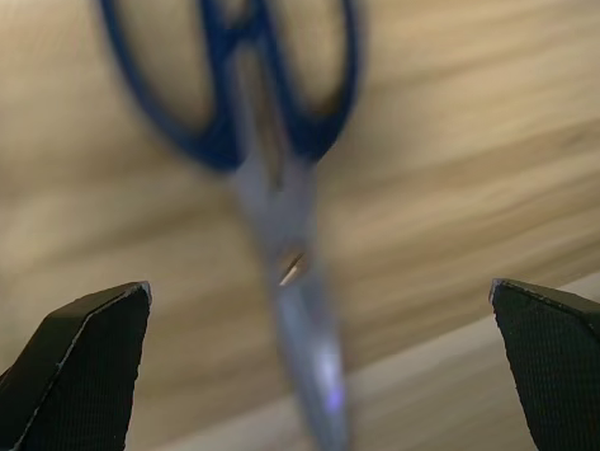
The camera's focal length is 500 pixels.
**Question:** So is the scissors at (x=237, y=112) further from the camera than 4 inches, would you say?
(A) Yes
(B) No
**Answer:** (A) Yes

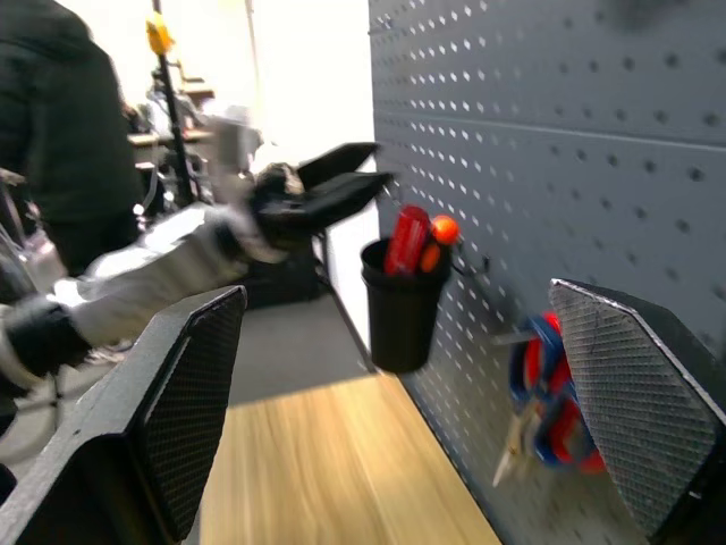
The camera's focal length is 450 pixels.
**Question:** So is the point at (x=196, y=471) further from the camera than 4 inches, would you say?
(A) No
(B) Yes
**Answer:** (A) No

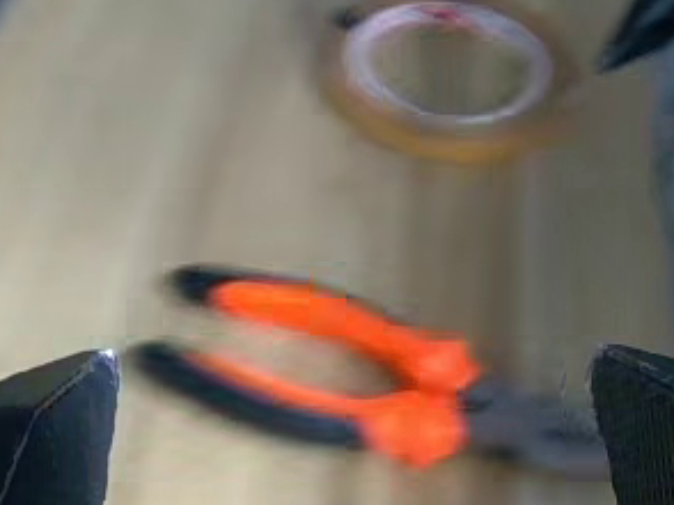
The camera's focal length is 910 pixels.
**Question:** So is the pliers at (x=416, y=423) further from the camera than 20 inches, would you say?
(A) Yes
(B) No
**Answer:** (B) No

